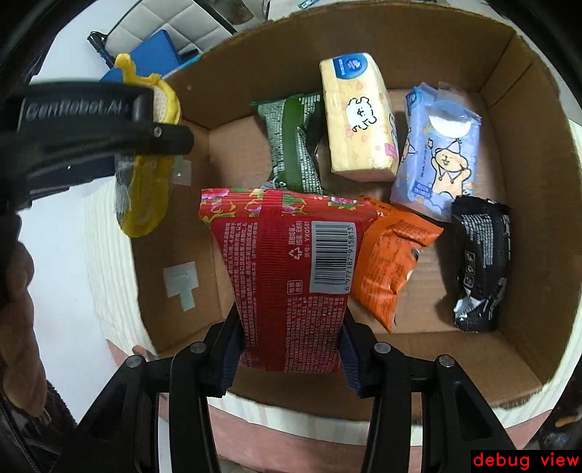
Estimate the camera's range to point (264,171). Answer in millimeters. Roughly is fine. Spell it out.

Two hundred seven millimetres

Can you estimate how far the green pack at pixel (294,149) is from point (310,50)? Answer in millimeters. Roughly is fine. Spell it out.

Eighty-two millimetres

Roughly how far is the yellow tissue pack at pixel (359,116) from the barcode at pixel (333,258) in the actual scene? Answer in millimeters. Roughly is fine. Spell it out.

One hundred two millimetres

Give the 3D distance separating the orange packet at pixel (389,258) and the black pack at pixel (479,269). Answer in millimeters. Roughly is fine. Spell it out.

Eighty millimetres

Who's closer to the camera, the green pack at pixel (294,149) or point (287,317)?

Point (287,317)

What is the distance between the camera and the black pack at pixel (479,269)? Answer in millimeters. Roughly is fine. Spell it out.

One hundred twenty-six millimetres

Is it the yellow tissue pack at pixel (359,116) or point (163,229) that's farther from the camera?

Point (163,229)

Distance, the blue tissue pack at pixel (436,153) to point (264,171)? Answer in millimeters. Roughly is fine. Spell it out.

One hundred fifty-three millimetres

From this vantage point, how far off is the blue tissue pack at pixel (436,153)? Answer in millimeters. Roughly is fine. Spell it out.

One hundred twenty-nine millimetres

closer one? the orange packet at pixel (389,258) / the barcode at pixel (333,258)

The barcode

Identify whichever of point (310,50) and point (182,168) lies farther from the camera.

Point (182,168)

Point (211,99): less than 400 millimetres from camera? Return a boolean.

True

